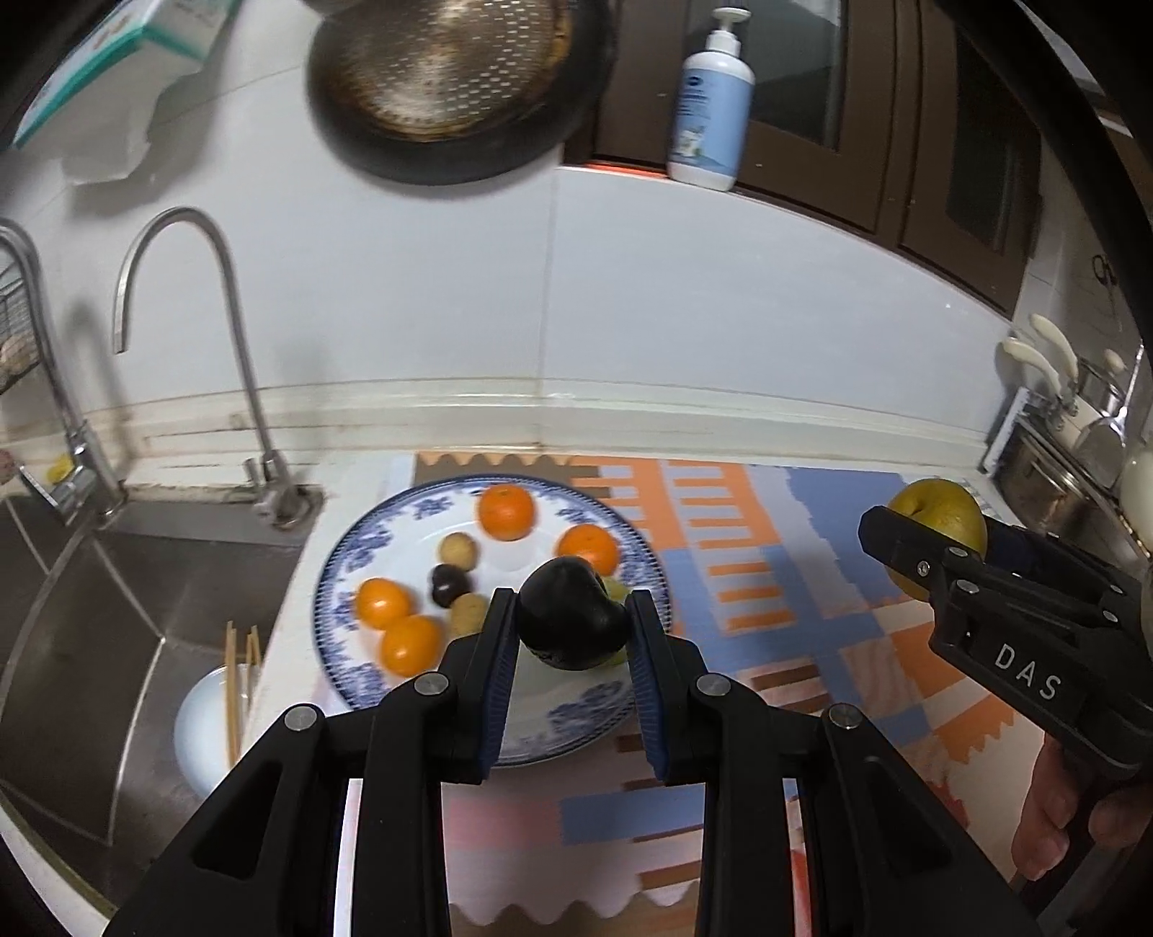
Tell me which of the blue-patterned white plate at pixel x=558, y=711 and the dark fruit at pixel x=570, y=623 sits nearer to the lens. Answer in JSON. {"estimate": "dark fruit"}
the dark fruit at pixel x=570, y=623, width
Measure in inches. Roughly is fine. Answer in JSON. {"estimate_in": 1}
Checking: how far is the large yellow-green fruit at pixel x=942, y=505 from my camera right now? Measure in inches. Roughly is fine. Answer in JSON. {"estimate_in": 5}
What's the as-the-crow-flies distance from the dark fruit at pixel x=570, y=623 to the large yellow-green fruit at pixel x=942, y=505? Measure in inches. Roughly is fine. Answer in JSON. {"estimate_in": 5}
